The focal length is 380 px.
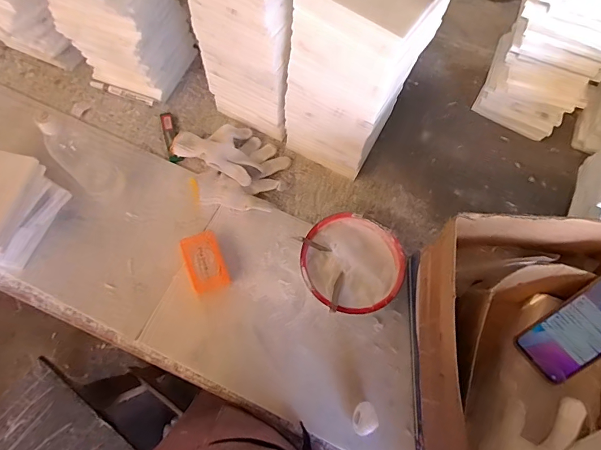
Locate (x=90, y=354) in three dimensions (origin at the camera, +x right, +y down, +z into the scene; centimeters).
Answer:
(-74.2, 46.0, 134.8)

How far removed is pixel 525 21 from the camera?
666 mm

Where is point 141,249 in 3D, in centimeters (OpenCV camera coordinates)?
(-27.9, 4.2, 66.7)

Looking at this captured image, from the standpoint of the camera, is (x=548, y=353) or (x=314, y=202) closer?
(x=548, y=353)

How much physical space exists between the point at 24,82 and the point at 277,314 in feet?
2.42

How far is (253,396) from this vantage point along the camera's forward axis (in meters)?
0.59

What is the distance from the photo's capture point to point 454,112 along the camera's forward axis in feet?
2.66

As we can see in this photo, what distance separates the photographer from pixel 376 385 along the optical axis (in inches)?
23.49

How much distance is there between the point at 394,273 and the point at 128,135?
587mm

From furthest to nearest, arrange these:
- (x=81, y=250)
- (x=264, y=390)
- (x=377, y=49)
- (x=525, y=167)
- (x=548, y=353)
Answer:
(x=525, y=167) → (x=81, y=250) → (x=264, y=390) → (x=548, y=353) → (x=377, y=49)

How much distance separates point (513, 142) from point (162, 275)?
0.74 m

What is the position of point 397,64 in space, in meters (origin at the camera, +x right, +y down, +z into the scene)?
(0.123, -0.203, 0.481)

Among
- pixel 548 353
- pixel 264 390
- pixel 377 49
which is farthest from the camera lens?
pixel 264 390

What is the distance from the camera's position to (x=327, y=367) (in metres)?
0.61

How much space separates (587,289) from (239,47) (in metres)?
0.61

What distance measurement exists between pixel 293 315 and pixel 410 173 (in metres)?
0.36

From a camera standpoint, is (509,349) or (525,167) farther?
(525,167)

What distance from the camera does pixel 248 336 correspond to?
61.4 centimetres

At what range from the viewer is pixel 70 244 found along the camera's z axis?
665 millimetres

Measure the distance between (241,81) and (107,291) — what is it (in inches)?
16.83

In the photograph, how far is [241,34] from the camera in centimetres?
55.6

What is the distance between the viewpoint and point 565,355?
51.7cm
